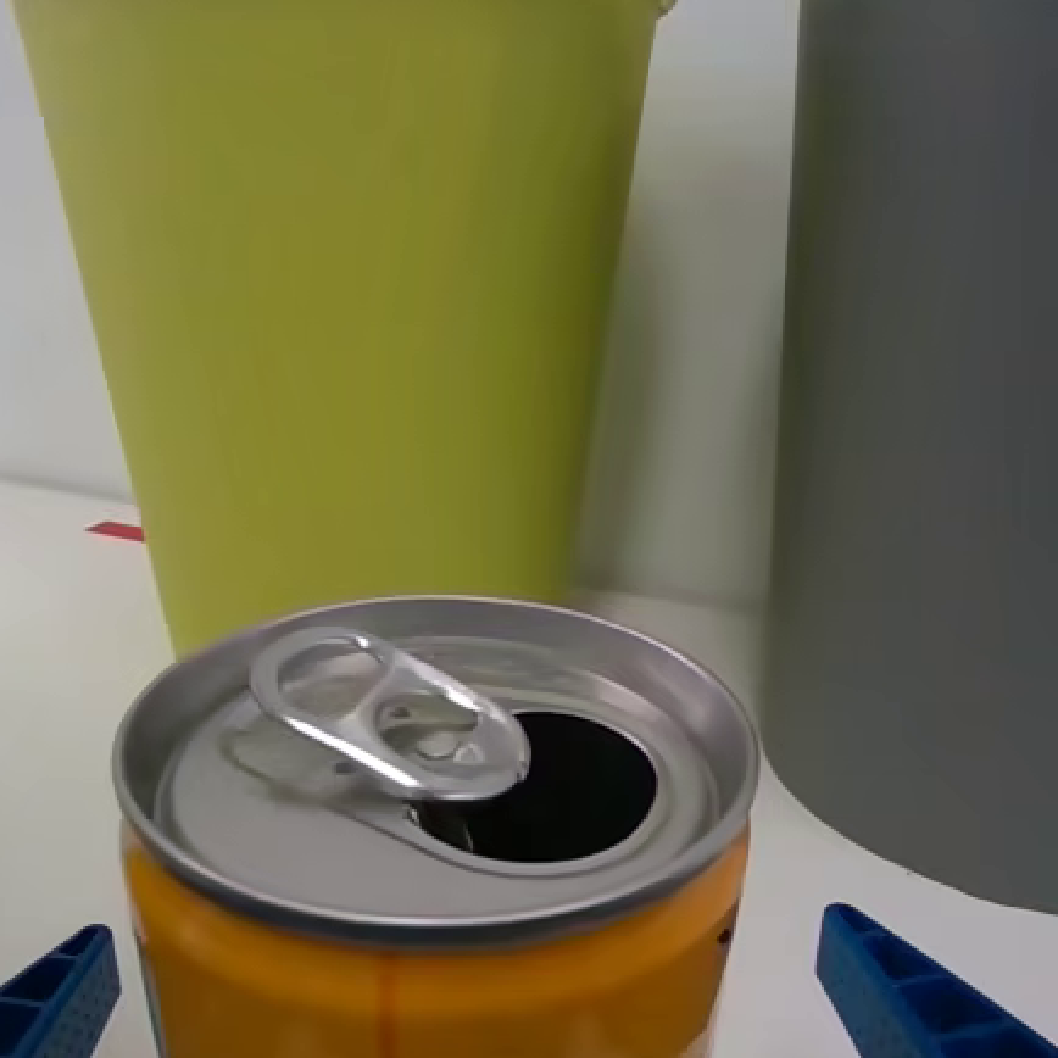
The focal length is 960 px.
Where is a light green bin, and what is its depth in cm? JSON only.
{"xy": [337, 259], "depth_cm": 25.4}
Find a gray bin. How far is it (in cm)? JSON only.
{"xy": [912, 632], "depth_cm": 25.0}
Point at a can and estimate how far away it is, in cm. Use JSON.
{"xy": [435, 981], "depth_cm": 6.0}
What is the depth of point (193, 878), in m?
0.063
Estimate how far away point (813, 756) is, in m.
0.296
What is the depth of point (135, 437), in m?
0.313
